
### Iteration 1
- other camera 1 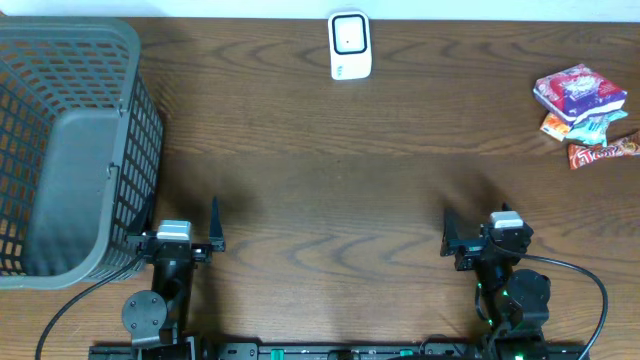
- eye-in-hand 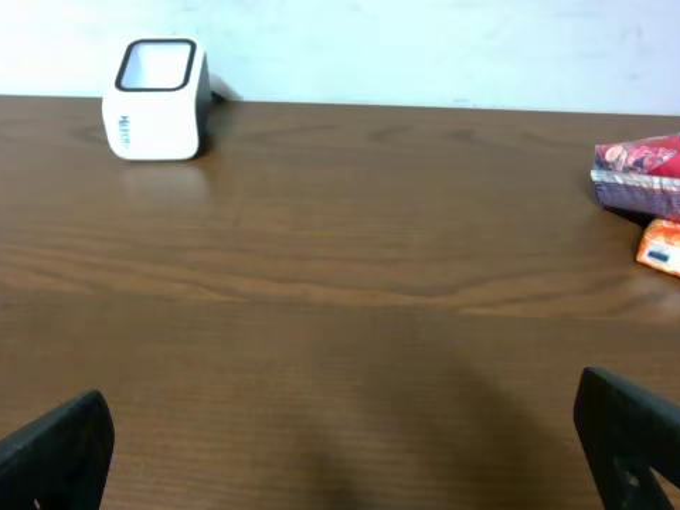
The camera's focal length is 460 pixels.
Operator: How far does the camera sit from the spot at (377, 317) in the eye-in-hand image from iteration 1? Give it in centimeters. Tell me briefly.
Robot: Roughly 30.1 centimeters from the viewpoint.

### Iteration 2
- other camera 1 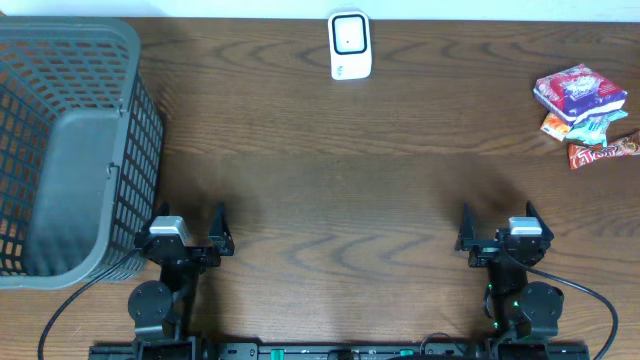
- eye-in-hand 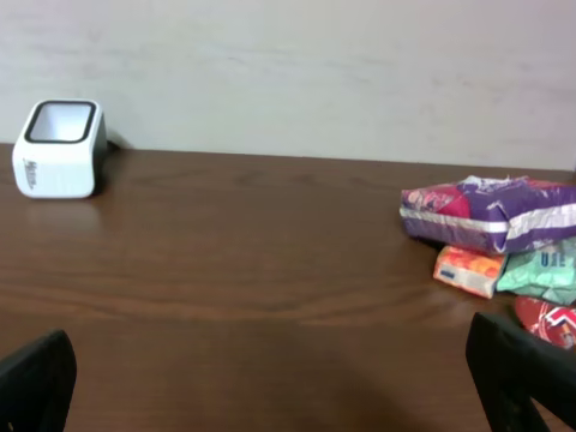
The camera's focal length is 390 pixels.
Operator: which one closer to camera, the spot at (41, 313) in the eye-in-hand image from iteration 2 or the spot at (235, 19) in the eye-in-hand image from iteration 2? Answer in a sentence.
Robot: The spot at (41, 313) in the eye-in-hand image from iteration 2 is in front.
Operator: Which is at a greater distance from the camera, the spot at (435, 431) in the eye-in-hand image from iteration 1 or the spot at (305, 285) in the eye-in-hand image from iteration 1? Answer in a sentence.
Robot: The spot at (305, 285) in the eye-in-hand image from iteration 1 is further away.
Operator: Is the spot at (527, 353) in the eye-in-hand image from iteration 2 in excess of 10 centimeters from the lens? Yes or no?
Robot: No.
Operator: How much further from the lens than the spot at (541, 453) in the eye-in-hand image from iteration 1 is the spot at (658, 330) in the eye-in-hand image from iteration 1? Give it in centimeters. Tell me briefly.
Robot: Around 6.5 centimeters deeper.
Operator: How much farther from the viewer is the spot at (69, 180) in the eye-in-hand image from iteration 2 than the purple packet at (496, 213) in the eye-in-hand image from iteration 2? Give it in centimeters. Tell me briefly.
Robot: Close to 9.0 centimeters.
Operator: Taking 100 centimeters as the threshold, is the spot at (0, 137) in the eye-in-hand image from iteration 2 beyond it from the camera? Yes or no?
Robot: No.
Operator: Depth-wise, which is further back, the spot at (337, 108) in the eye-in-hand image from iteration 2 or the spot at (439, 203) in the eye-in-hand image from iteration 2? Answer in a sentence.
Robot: The spot at (337, 108) in the eye-in-hand image from iteration 2 is farther.
